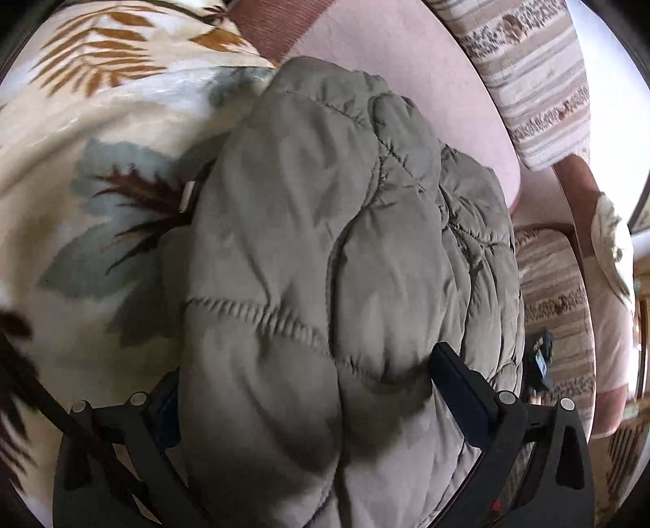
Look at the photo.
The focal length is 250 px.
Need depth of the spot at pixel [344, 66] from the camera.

233 mm from the camera.

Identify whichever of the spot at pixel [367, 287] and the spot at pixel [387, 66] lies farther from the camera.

the spot at pixel [387, 66]

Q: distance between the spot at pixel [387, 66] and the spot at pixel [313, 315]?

Straight line: 329 mm.

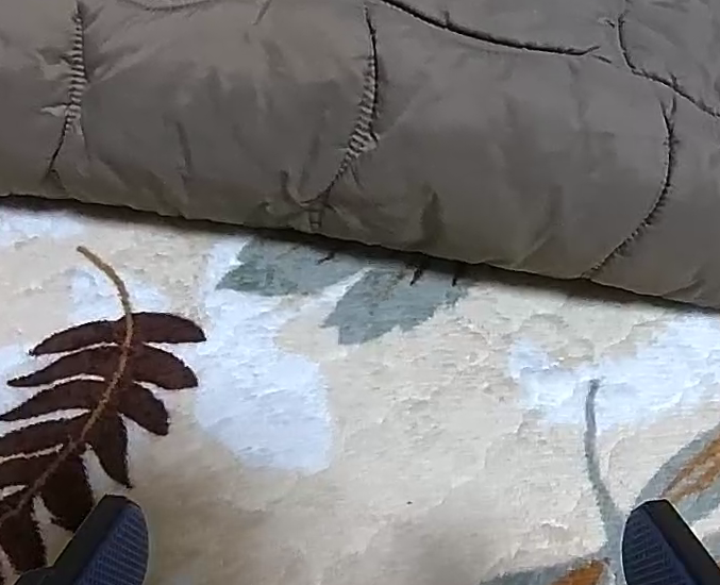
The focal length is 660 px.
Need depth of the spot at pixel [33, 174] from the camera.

214 mm from the camera.

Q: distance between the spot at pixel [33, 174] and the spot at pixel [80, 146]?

Straight line: 26 mm.

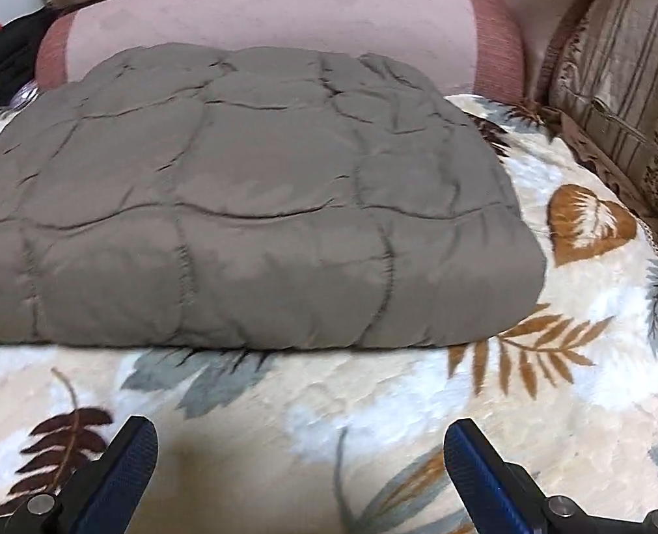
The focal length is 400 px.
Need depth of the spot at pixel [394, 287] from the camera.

188 mm from the camera.

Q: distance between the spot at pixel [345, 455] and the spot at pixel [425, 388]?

Straight line: 62 mm.

